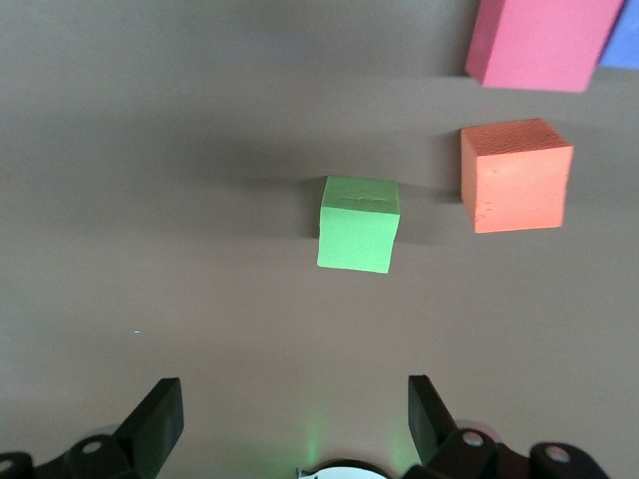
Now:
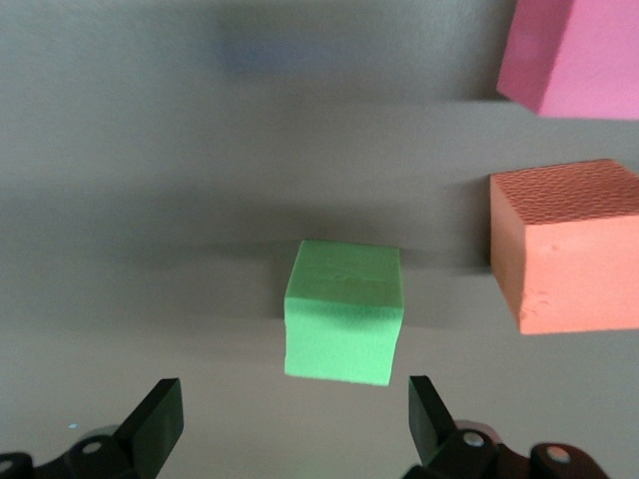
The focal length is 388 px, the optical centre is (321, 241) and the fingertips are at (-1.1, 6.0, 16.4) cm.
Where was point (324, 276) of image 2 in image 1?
[347, 196]
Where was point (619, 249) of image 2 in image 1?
[534, 172]
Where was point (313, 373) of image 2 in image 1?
[336, 265]
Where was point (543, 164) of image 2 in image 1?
[497, 121]
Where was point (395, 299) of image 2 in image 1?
[394, 210]
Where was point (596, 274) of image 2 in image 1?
[521, 189]
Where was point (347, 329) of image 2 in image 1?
[362, 229]
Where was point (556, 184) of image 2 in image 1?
[502, 133]
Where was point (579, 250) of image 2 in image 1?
[510, 172]
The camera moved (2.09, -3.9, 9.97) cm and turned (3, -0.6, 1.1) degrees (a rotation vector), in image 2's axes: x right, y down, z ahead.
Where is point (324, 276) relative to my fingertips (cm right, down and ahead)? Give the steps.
Same point in image 1: (347, 196)
Lens distortion: small
With the camera's turn undone = (347, 196) rotated by (-3, 0.6, -1.1) degrees = (350, 216)
Parallax in y = 216 − 276 = -60 px
Pixels from centre = 216 − 241 = -25 px
Depth = (focal length × move down − pixels from centre × move ahead) ÷ parallax = (388 × (-3.9) − (-25) × 9.97) ÷ (-60) = (-1513.2 − (-249.25)) ÷ (-60) = -1263.95 ÷ (-60) = 21.1 cm
Right of the camera = (x − centre x) × depth ÷ focal length = (324 − 321) × 21.1 ÷ 388 = 0.2 cm
Down from the camera = (y − centre y) × depth ÷ focal length = (276 − 241) × 21.1 ÷ 388 = 1.9 cm
From the fingertips = (right, down, depth) − fingertips = (0.2, 1.9, 21.1) − (-1.1, 6.0, 16.4) = (1.3, -4.1, 4.7) cm
Between the fingers? no
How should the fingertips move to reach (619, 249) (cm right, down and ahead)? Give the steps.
Same point in image 1: (534, 172)
Lens distortion: small
With the camera's turn undone = (534, 172) rotated by (-3, 0.6, -1.1) degrees = (536, 188)
Parallax in x = 536 − 619 = -83 px
Pixels from centre = 536 − 321 = 215 px
Depth = (focal length × move right − pixels from centre × move ahead) ÷ parallax = (388 × 2.09 − 215 × 9.97) ÷ (-83) = (810.92 − 2143.55) ÷ (-83) = -1332.63 ÷ (-83) = 16.1 cm
Right of the camera ≈ 12.6 cm
Down from the camera ≈ 0.4 cm
From the fingertips = (right, down, depth) − fingertips = (12.6, 0.4, 16.1) − (-1.1, 6.0, 16.4) = (13.7, -5.6, -0.3) cm
Between the fingers? no
